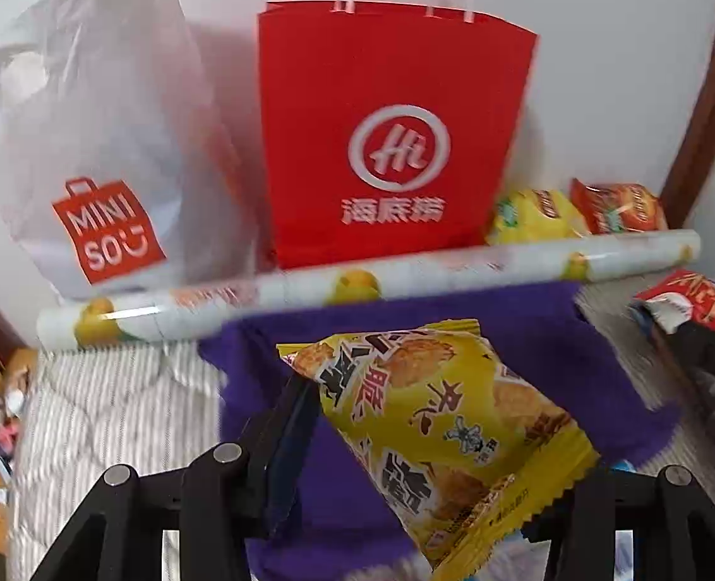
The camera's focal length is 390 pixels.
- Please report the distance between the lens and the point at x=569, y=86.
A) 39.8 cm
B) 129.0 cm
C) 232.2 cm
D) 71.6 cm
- A
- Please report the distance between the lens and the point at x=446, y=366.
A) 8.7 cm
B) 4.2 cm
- A
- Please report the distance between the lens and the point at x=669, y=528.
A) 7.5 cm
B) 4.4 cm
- B
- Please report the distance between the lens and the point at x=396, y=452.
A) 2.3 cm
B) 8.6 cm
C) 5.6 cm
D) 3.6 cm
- B
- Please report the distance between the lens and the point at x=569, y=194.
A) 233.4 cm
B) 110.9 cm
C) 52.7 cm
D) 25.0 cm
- C
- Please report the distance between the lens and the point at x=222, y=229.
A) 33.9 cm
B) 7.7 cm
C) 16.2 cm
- A
